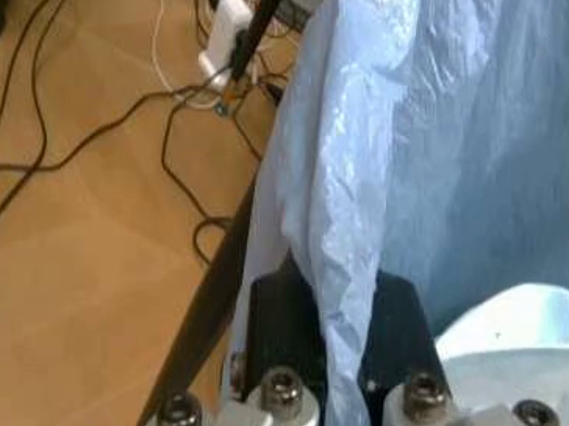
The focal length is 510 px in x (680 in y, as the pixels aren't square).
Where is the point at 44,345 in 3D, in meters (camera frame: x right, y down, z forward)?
(-0.404, 0.169, 0.843)

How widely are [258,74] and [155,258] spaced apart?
0.598 m

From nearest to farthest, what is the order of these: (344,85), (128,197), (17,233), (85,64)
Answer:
(344,85) < (17,233) < (128,197) < (85,64)

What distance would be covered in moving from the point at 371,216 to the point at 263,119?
1277 millimetres

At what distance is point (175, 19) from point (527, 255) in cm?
135.2

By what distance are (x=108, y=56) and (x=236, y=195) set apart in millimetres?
406

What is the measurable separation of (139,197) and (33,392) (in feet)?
1.250

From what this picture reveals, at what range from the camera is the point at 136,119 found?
118.5 centimetres

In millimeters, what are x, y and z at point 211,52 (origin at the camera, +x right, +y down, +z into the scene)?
(-186, -309, 1340)

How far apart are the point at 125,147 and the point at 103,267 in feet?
0.818

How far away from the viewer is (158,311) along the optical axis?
96.2cm

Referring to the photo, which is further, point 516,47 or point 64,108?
point 64,108

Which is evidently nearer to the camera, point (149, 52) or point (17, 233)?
point (17, 233)

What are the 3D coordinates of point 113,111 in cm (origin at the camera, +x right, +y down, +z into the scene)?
(-38.7, -17.1, 116.7)

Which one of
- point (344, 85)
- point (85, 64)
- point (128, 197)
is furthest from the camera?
point (85, 64)

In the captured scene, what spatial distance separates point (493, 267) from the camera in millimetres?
206

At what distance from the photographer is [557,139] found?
18.0 cm

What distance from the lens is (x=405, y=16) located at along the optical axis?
131 millimetres

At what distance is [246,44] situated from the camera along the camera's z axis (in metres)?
1.190

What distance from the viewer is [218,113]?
1.310 metres

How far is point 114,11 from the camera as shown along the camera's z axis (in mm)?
1337

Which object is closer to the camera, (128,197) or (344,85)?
(344,85)

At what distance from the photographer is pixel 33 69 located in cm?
113.2
